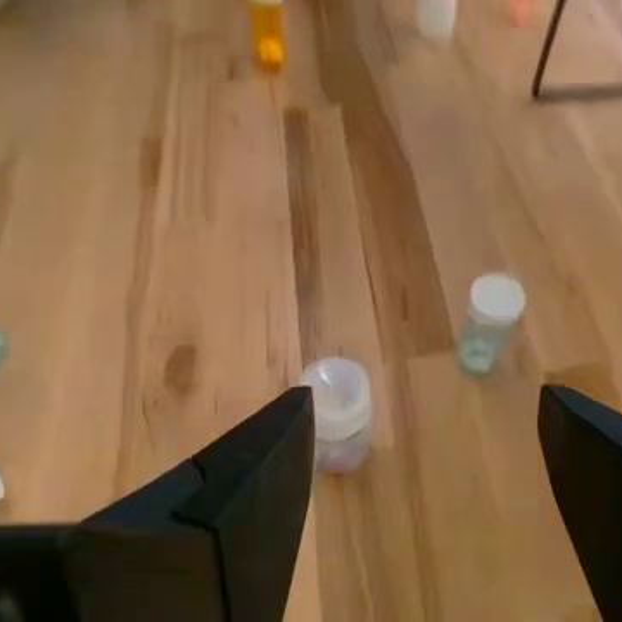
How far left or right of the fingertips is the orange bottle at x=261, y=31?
It comes to 108 millimeters to the left.
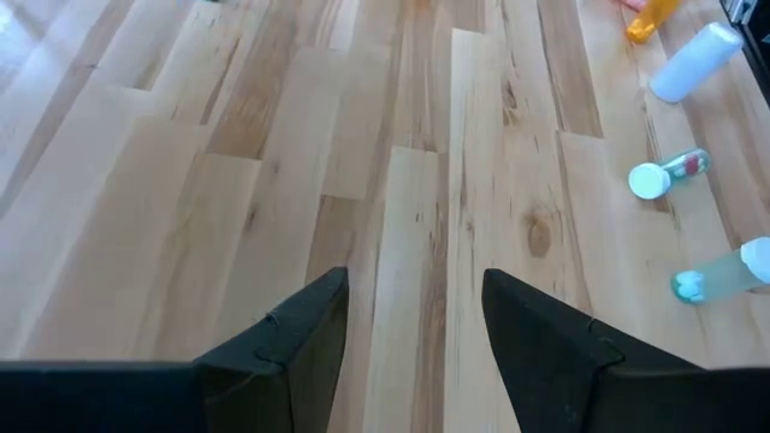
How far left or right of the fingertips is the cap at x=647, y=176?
It comes to 187 millimeters to the right.
